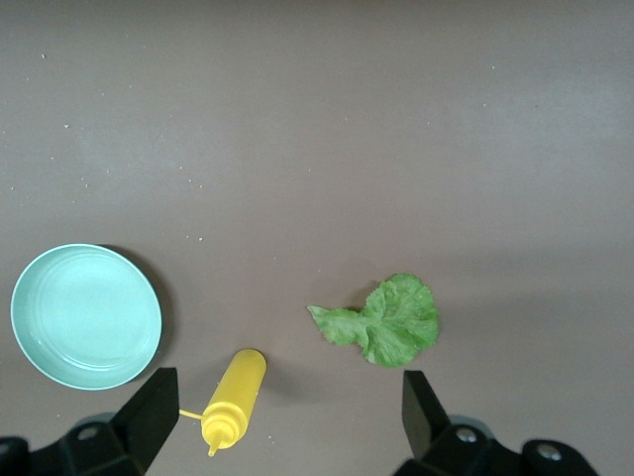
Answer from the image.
lateral gap to the yellow squeeze bottle located at (225,416):
8.1 centimetres left
camera depth of the green lettuce leaf located at (394,326):
50.5 centimetres
the green lettuce leaf located at (394,326) L/R:
right
the yellow squeeze bottle located at (225,416) distance from viewpoint:
37.9 centimetres
the yellow squeeze bottle located at (225,416) offset above or below gripper aim (wrist camera):
14.1 centimetres down
